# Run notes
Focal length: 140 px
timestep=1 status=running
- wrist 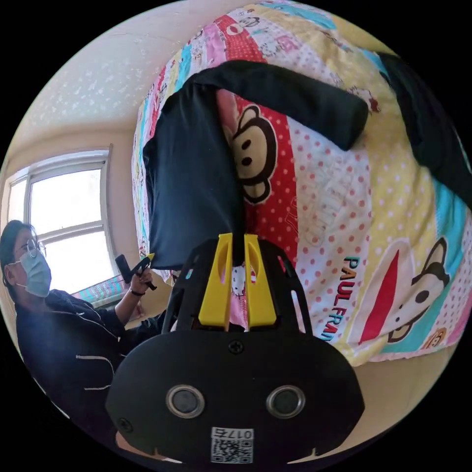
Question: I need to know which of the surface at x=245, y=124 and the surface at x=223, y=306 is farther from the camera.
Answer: the surface at x=245, y=124

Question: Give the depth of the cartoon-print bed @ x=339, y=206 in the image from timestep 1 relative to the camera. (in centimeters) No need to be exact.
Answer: about 14 cm

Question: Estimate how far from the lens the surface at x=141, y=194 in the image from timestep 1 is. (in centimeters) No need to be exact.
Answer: about 75 cm

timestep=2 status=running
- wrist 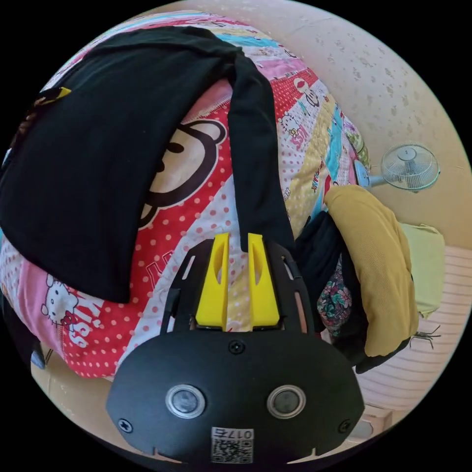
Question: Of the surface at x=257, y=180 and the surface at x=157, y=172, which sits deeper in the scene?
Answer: the surface at x=257, y=180

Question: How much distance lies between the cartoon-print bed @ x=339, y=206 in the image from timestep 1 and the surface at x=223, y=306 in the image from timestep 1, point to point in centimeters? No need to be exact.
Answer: about 17 cm

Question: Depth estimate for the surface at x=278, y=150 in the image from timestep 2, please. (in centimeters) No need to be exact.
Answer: about 23 cm

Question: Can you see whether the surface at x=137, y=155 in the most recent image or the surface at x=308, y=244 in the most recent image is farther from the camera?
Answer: the surface at x=308, y=244 in the most recent image

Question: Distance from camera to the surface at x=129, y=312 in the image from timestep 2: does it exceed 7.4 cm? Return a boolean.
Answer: true

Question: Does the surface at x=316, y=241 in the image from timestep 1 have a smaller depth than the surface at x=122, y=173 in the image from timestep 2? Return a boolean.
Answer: false

